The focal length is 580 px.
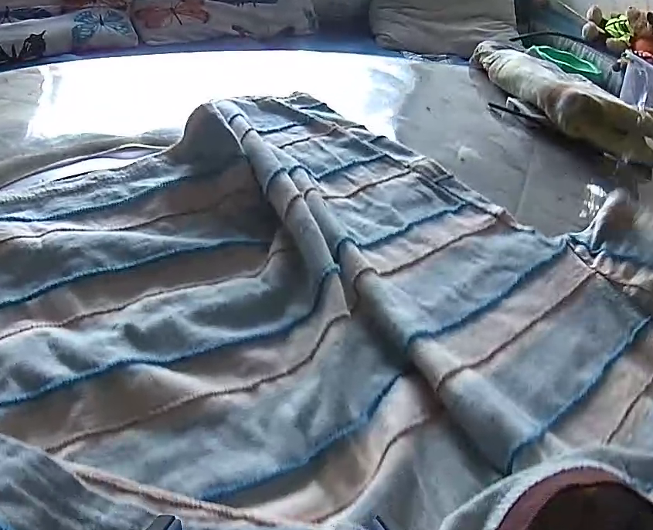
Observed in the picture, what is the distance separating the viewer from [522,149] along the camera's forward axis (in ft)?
1.600

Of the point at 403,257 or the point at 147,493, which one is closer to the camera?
the point at 147,493

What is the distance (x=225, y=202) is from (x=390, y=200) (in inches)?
3.97

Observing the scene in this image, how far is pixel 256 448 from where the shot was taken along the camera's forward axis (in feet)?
0.659

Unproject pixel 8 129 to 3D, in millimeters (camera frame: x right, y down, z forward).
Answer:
(-235, -115, 382)

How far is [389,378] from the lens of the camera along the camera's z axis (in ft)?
0.775

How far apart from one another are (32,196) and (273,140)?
6.52 inches

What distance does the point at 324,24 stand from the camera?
6.506 ft

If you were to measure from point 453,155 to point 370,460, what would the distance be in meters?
0.299

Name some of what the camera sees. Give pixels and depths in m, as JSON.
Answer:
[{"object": "blue-and-pink striped terry towel", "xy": [135, 342], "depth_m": 0.234}]

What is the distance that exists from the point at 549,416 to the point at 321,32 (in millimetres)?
1931

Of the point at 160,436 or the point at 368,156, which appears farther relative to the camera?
the point at 368,156

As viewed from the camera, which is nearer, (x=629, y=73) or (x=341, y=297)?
(x=341, y=297)

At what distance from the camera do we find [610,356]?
0.272 m

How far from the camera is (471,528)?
164mm

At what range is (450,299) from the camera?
0.287 metres

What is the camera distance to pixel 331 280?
0.258m

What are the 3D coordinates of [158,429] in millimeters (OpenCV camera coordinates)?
(-63, 60, 200)
